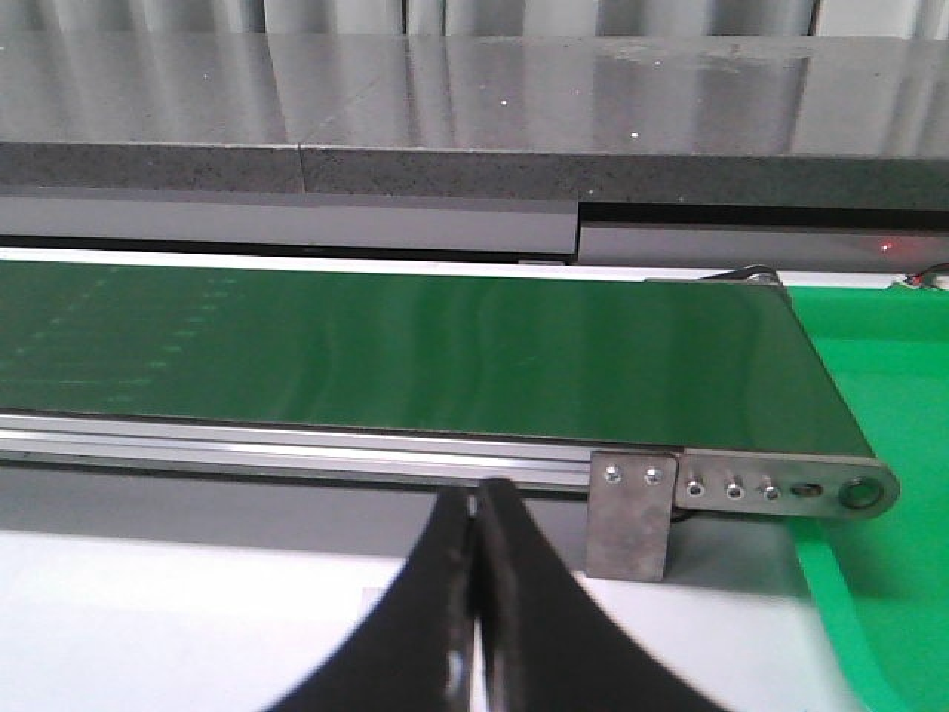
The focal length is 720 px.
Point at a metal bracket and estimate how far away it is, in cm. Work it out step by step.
Pixel: (630, 511)
Opposite edges: (587, 513), (668, 519)
Span in pixels = √((668 − 587)² + (519 − 513)²) = 81 px
Physical span ≈ 3.3 cm
Depth = focal length × physical span ÷ span in pixels = 720 × 3.3 ÷ 81 = 29.3 cm
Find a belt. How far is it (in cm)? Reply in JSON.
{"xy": [372, 355], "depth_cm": 35.2}
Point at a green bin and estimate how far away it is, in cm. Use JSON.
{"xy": [877, 592], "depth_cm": 30.4}
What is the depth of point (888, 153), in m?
0.54
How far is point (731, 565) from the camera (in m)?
0.32
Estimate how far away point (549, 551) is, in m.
0.09
